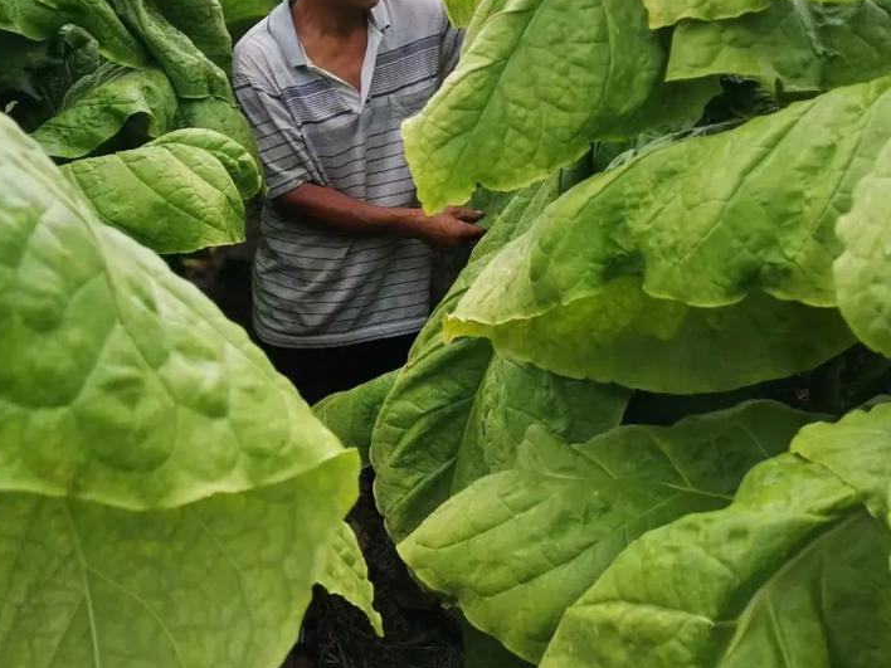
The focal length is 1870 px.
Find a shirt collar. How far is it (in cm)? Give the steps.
Position in the image: (288, 28)
Edges: (271, 33), (389, 13)
Size in pixels = √((389 − 271)² + (33 − 13)²) = 120 px
Real size ≈ 20.7 cm
Distance = focal length × real size / size in pixels = 1870 × 20.7 / 120 = 322.6 cm
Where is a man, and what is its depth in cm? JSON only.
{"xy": [342, 140], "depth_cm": 321.6}
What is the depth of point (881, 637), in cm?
184.8
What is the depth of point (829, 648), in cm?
185.6
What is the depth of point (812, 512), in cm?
182.0
